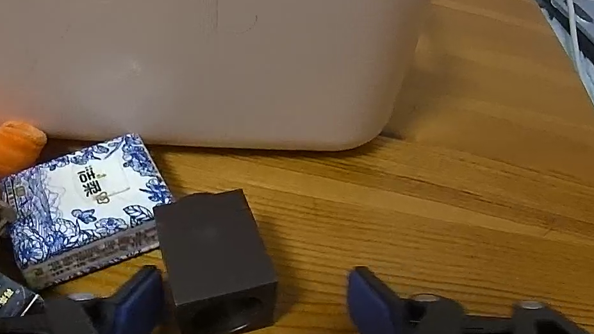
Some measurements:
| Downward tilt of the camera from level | 45 degrees |
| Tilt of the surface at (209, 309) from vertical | 2 degrees |
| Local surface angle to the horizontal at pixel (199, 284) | 1 degree |
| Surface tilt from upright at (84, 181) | 88 degrees |
